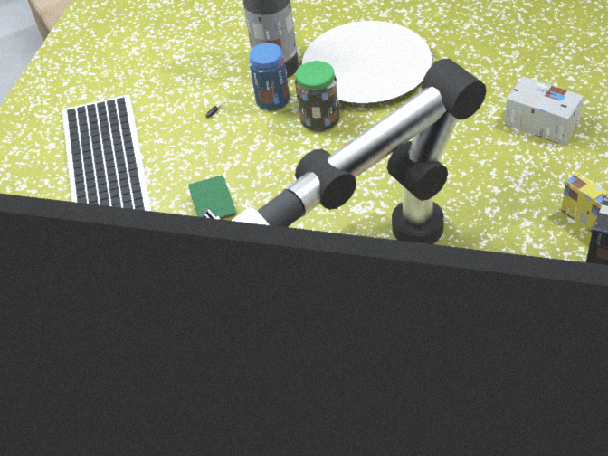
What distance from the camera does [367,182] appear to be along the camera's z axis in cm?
160.6

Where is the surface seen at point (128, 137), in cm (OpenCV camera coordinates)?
(-32.4, -16.7, 171.9)

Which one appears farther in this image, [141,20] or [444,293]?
[141,20]

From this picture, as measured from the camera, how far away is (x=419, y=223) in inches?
58.03

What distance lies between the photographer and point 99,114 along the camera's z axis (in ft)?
5.808

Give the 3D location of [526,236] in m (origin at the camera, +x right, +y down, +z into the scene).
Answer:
(0.361, 0.014, 1.489)

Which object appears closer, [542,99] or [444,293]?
[444,293]

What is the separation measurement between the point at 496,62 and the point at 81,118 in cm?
80.2

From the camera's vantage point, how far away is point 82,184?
164.7cm

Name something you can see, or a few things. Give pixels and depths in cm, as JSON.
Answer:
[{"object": "jar", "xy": [317, 95], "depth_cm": 163.5}, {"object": "sponge", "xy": [213, 197], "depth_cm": 156.8}, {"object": "keyboard", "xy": [105, 155], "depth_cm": 169.1}]

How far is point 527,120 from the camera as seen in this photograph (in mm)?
1628

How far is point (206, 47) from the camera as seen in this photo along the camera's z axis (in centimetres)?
190.6

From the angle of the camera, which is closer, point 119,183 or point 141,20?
point 119,183

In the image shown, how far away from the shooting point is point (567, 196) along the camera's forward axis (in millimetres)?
1483

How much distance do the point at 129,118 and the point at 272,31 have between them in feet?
1.034

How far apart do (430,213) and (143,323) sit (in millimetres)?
704

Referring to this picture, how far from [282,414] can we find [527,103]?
88.3cm

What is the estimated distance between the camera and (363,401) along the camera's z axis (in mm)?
882
